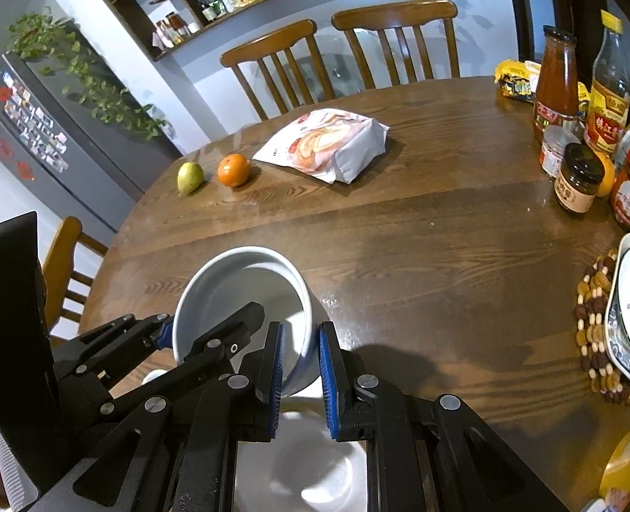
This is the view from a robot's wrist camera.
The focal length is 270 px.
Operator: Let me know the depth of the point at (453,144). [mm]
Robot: 341 mm.
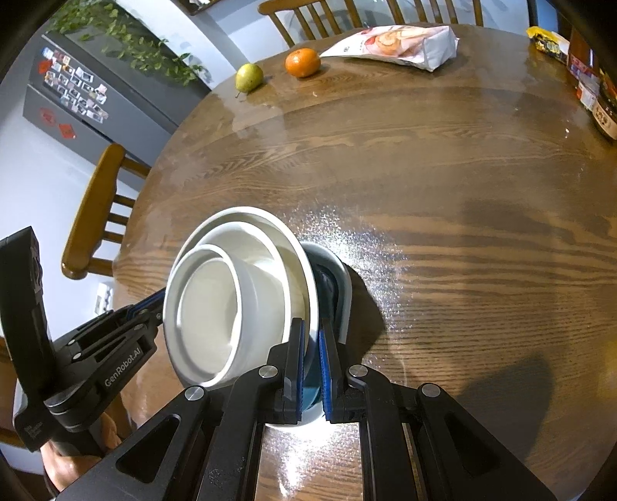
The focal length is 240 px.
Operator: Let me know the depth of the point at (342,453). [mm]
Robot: 144 mm.
